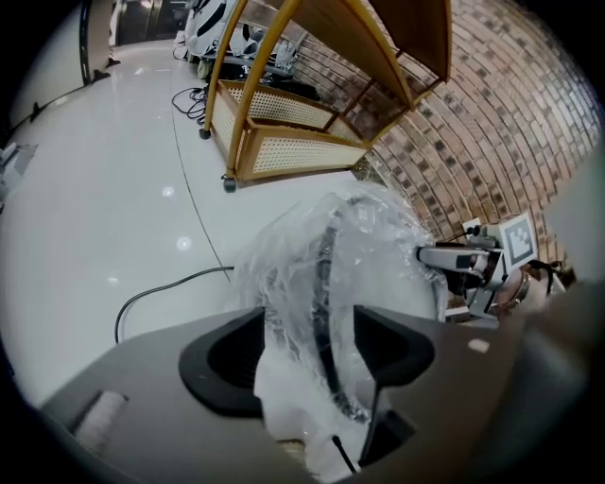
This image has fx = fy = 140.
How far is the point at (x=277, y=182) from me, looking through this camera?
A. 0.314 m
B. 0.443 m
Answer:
B.
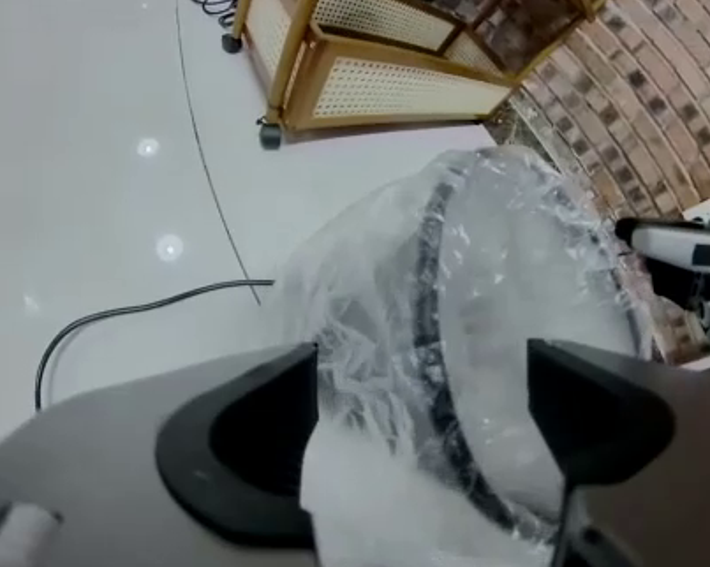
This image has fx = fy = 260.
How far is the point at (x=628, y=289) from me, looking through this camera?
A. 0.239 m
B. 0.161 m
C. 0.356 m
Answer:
B.
